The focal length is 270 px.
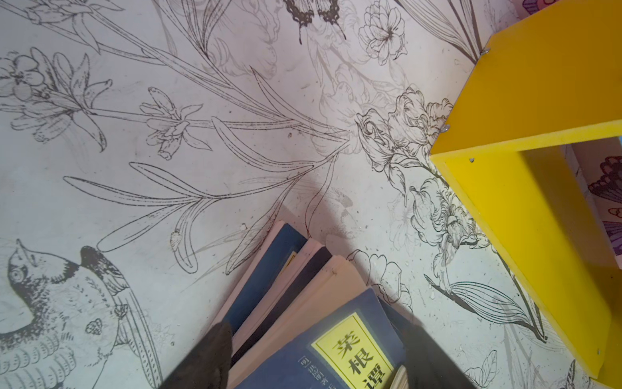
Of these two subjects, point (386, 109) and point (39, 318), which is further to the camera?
point (386, 109)

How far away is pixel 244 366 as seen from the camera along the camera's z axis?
147 millimetres

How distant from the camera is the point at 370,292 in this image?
15.2 centimetres

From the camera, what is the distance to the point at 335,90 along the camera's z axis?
0.224 m

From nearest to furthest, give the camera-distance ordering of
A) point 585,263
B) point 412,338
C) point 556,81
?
point 412,338 < point 556,81 < point 585,263

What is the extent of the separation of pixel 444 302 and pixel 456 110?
0.192 meters

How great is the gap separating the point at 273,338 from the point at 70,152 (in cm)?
14.2

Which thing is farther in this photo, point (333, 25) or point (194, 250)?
point (333, 25)

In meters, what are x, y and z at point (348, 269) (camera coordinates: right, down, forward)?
(0.022, 0.041, 0.159)

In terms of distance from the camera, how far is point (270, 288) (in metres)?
0.177

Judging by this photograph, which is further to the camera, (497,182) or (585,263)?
(585,263)

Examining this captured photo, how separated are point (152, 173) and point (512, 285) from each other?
0.412 meters

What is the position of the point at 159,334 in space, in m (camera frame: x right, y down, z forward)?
(-0.088, 0.076, 0.161)

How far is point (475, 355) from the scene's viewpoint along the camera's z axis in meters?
0.300

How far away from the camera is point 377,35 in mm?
248

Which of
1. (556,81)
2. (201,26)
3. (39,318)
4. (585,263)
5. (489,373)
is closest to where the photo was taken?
(39,318)

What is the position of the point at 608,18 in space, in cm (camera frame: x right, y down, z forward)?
(23.9, -13.2, 20.7)

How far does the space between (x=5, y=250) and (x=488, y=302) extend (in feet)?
1.346

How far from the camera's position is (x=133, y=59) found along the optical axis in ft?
0.518

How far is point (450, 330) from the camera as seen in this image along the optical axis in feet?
0.924

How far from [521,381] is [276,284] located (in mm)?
375

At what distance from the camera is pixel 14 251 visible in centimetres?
13.4

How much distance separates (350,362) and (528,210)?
1.050 ft
